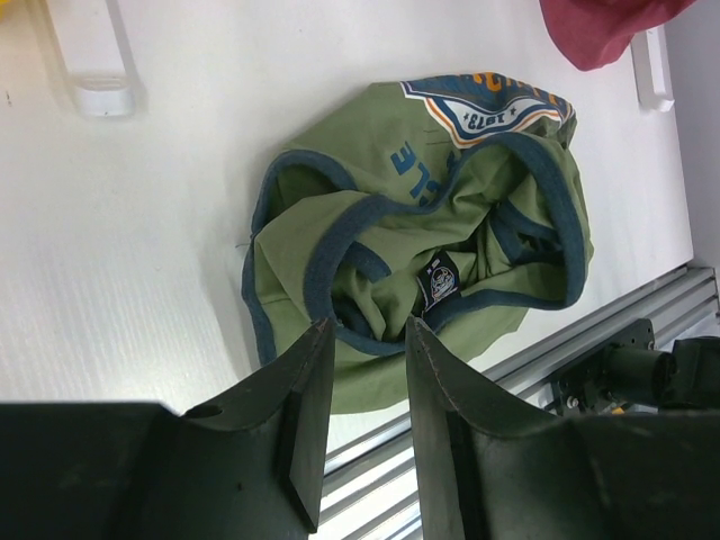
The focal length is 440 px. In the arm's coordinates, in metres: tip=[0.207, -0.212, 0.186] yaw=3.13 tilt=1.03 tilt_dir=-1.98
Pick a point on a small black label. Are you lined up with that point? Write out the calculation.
Small black label: at (439, 280)
Going straight down, the gripper lands at: (252, 312)
Gap right in the picture ≈ 0.126 m
Gap up in the picture ≈ 0.018 m
Picture right, in the arm's axes = (cos(yaw), sin(yaw)) = (cos(3.13), sin(3.13)) = (-1.000, 0.012)
Picture up, in the arm's axes = (-sin(yaw), cos(yaw)) = (-0.012, -1.000)
Move = gap right × picture right + gap up × picture up = 0.126 × (-1.000, 0.012) + 0.018 × (-0.012, -1.000) = (-0.126, -0.016) m
New position = tip + move = (0.207, -0.212) + (-0.126, -0.016) = (0.081, -0.228) m
Length of the move = √((-0.126)² + (-0.016)²) = 0.127 m
Lined up (within 0.02 m)? 0.127 ≥ 0.02, so no
